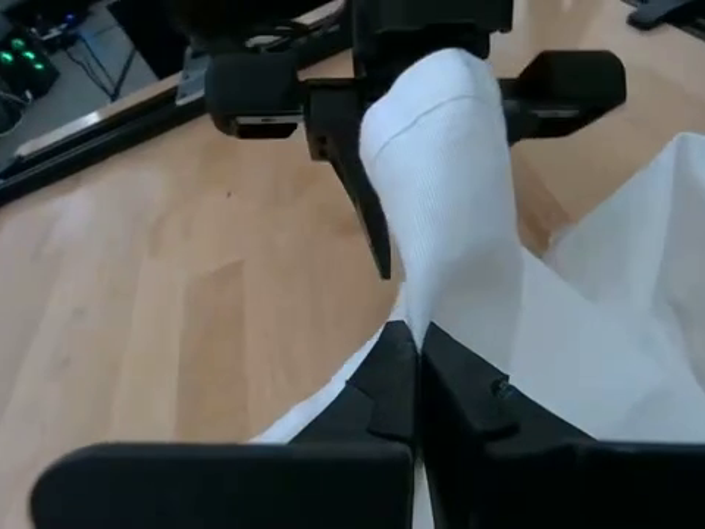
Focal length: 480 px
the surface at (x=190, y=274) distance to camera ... 0.38 m
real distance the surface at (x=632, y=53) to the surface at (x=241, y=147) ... 0.36 m
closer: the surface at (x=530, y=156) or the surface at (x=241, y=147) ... the surface at (x=530, y=156)
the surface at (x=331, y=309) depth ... 0.30 m
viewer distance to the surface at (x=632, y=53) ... 0.36 m
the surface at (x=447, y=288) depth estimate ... 0.11 m
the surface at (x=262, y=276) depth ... 0.34 m
